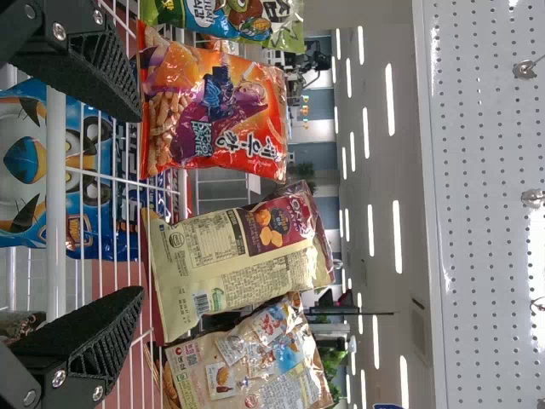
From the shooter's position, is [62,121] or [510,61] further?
[510,61]

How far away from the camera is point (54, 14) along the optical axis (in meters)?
0.103

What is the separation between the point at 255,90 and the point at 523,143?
1.198ft

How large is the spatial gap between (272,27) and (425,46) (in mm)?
213

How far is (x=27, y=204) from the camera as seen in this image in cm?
39.2

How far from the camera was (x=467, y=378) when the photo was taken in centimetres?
42.9

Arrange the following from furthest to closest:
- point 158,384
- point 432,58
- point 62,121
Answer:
point 432,58, point 158,384, point 62,121

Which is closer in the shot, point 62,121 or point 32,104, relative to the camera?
point 62,121

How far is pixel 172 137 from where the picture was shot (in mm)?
378

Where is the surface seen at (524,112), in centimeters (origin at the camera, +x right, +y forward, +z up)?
(33.3, 44.7, 12.1)

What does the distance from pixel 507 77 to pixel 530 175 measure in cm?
13.6

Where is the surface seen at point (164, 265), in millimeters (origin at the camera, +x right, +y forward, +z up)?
(-125, 375, -71)

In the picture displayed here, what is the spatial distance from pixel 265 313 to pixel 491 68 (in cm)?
44.8

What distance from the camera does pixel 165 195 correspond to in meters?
0.458

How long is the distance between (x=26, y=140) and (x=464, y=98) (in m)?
0.562

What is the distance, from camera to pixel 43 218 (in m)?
0.391

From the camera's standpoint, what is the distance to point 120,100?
0.143 m

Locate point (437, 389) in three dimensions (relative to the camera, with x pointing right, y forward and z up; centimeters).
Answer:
(20.9, 43.2, -24.4)

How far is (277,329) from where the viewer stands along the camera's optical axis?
0.428 m

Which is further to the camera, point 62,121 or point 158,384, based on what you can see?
point 158,384

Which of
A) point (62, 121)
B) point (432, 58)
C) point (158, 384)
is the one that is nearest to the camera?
point (62, 121)

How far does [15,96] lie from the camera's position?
40.6cm

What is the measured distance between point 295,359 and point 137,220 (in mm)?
264
